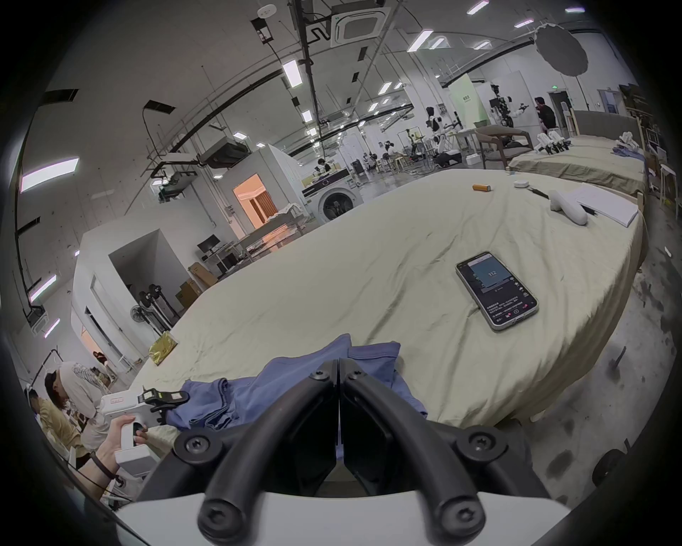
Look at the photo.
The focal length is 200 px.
Give me the depth of the point at (393, 155). Tell me briefly.
Answer:
The range from the camera to the point at (393, 155) is 7.01 m.
Give me the depth of the point at (425, 104). Tell me briefly.
Answer:
The range from the camera to the point at (425, 104) is 4.80 m.
Give me the depth of the point at (205, 270). Tell me briefly.
Answer:
The range from the camera to the point at (205, 270) is 5.12 m.
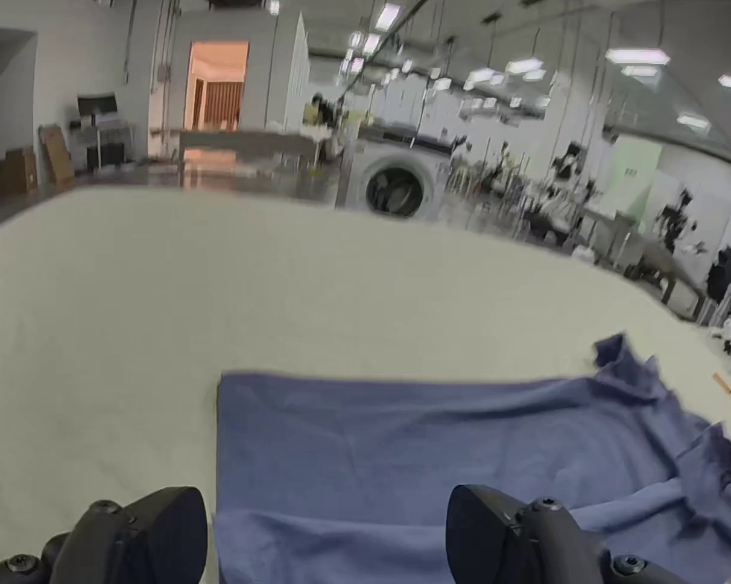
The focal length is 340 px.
Give me the depth of the point at (115, 84). Tell me briefly.
Answer:
The range from the camera to the point at (115, 84) is 4.25 m.
Give me the depth of the point at (183, 201). Tell me briefly.
Answer:
The range from the camera to the point at (183, 201) is 0.73 m.
Give me the depth of the point at (216, 472). Tell me briefly.
Answer:
The range from the camera to the point at (216, 472) is 0.18 m.
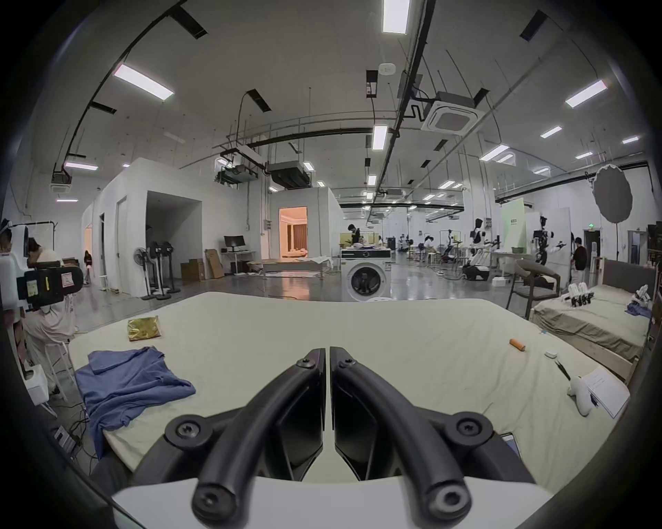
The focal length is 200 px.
Give me the depth of the point at (401, 301). Tell me briefly.
Answer:
The range from the camera to the point at (401, 301) is 1.11 m.
Give me the depth of the point at (426, 326). Tell me briefly.
Answer:
The range from the camera to the point at (426, 326) is 0.74 m.
Give me the depth of the point at (180, 173). Tell me briefly.
Answer:
The range from the camera to the point at (180, 173) is 3.80 m.
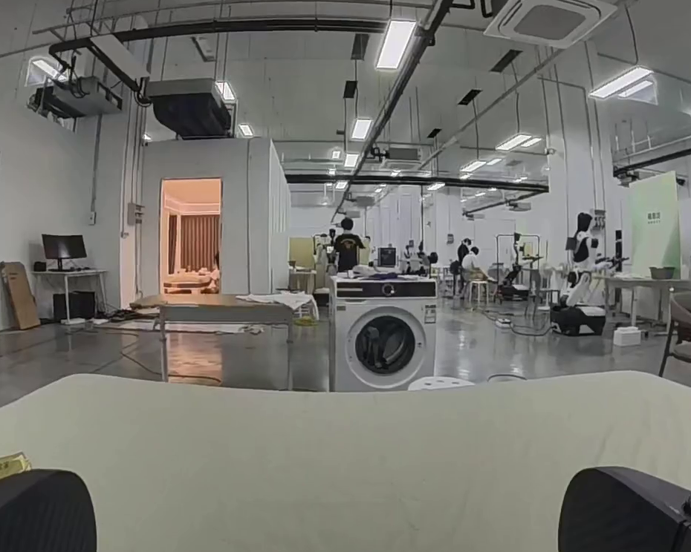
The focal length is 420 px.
Give me the depth of the point at (351, 483). Tell me briefly.
Answer:
The range from the camera to the point at (351, 483) is 0.69 m.
Give me the depth of the point at (449, 341). Tell me briefly.
Answer:
The range from the camera to the point at (449, 341) is 4.78 m.
Give me the depth of the point at (384, 42). Tell me briefly.
Answer:
The range from the camera to the point at (384, 42) is 4.31 m.
